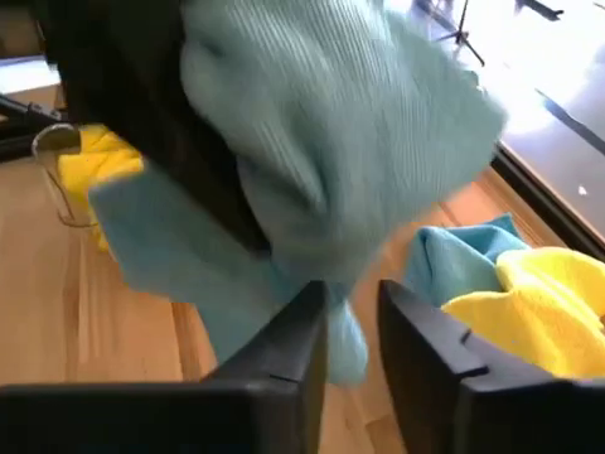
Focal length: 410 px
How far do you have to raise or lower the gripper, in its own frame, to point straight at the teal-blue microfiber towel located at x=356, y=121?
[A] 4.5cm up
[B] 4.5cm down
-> [A] 4.5cm up
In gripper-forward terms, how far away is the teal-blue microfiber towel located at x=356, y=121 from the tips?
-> 0.7cm
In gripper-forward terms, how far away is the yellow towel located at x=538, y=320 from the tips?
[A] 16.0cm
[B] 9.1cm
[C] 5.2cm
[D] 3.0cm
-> [A] 16.0cm
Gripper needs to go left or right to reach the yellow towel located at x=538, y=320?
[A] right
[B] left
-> [A] right
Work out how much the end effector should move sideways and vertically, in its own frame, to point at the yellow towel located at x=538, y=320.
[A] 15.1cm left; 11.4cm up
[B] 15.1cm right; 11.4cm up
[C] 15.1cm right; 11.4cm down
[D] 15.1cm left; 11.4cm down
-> [C] 15.1cm right; 11.4cm down
